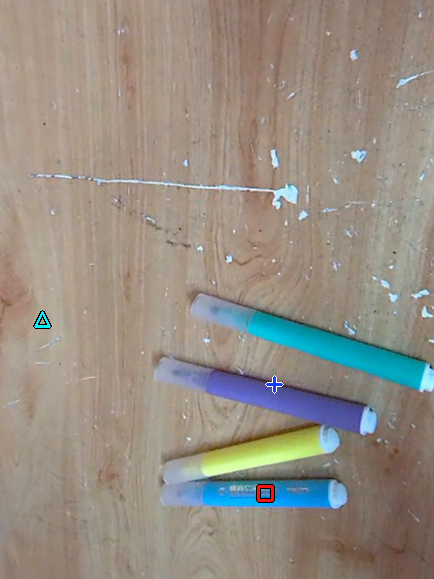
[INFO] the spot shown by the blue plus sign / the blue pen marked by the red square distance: 81mm
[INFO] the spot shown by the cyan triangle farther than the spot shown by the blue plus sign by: 74mm
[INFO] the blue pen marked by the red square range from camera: 410mm
